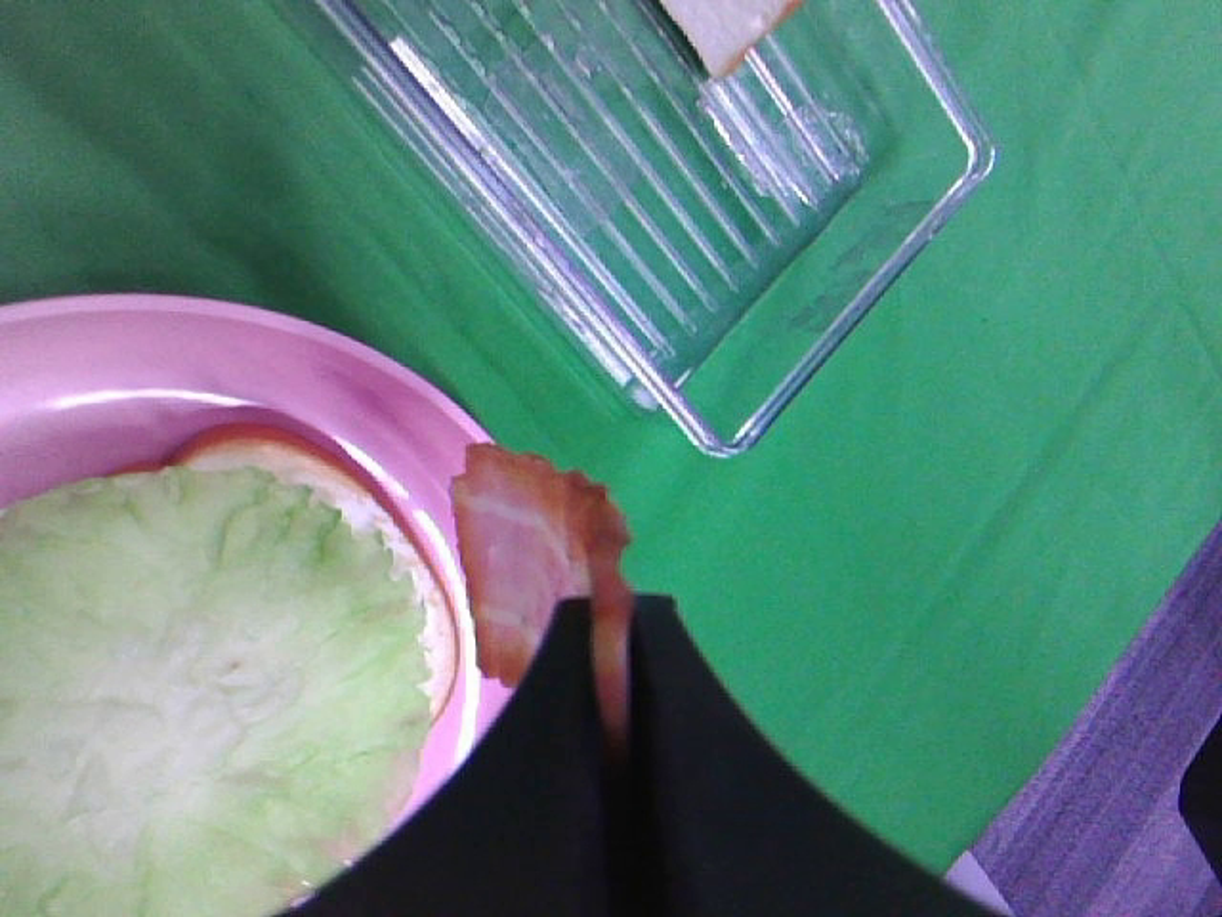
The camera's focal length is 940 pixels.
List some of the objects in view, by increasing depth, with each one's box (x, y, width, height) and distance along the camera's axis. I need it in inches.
- pink plate: [0, 294, 506, 518]; 8.5 in
- green lettuce: [0, 468, 430, 449]; 8.5 in
- bread slice: [166, 424, 292, 294]; 9.0 in
- clear plastic container: [315, 0, 678, 457]; 12.0 in

